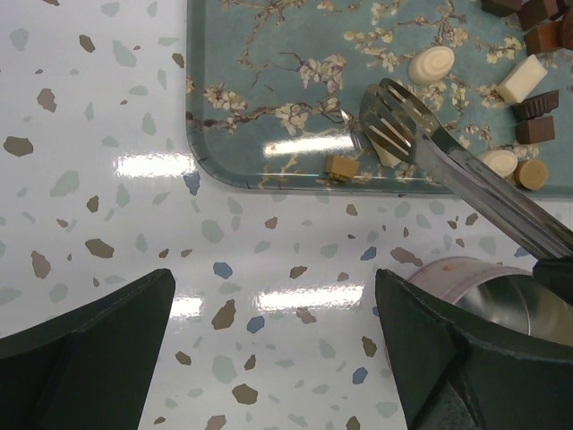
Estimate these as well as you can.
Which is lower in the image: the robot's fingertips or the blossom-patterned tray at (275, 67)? the robot's fingertips
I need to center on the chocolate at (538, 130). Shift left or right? right
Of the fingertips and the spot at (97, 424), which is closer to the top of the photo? the fingertips
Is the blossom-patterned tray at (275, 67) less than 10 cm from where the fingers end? no
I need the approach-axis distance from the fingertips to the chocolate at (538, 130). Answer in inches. 6.4 in
